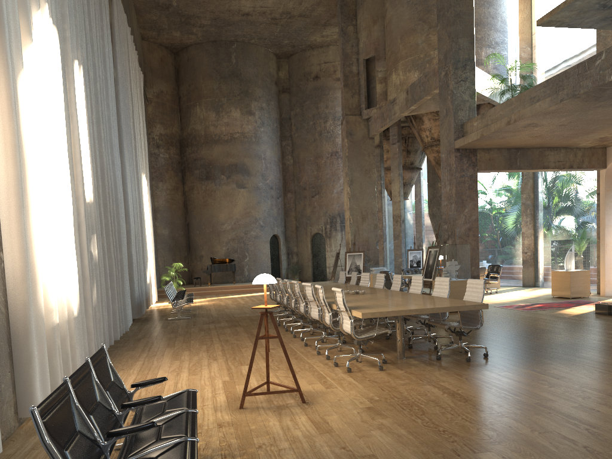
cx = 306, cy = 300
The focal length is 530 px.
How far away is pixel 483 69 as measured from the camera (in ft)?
51.1

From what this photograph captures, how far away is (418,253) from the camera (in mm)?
22728

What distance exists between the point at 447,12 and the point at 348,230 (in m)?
8.52

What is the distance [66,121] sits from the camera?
6.84 meters

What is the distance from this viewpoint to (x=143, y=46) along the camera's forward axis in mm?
23798

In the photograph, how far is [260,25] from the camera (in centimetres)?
2288

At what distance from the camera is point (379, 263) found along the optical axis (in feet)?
65.0

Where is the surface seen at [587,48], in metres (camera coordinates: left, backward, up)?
(-21.12, -39.45, 18.96)

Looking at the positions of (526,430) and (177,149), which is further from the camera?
(177,149)

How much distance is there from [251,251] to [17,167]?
20.6m

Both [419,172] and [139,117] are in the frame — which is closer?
[139,117]

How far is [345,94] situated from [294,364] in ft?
48.6

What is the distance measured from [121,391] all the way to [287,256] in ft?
78.2

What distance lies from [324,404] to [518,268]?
1346 inches

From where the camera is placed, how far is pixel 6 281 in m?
4.74

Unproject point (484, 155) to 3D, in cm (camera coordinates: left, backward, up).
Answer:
(-438, -1285, 356)

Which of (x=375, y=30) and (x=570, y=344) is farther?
(x=375, y=30)

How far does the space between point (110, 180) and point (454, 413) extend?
8.35 metres

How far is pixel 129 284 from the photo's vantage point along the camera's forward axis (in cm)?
1321

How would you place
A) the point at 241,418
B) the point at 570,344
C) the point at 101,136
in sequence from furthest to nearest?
the point at 101,136, the point at 570,344, the point at 241,418

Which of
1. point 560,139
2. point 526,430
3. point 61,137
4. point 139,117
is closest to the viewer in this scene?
point 526,430

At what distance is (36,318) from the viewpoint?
504 centimetres

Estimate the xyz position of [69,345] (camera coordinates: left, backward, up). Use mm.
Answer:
(2662, -5899, -508)
